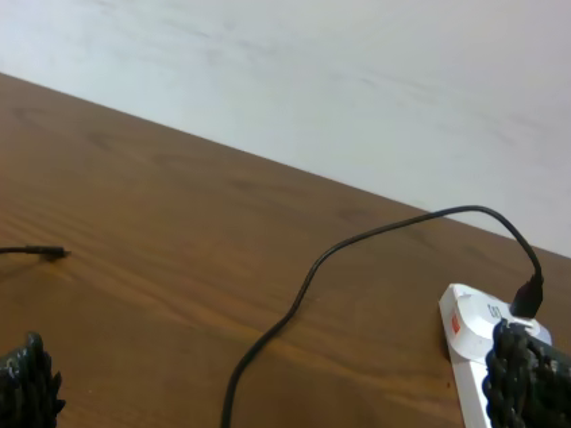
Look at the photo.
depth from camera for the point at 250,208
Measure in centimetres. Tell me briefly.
About 48.4cm from the camera.
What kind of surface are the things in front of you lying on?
A brown wooden tabletop
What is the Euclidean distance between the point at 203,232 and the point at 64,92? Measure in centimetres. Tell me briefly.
Best guess: 38.7cm.
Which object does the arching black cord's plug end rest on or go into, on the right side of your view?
The white block-shaped device
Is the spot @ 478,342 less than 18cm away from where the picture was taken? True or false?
false
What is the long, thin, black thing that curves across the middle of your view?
A cable
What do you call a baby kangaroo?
A joey
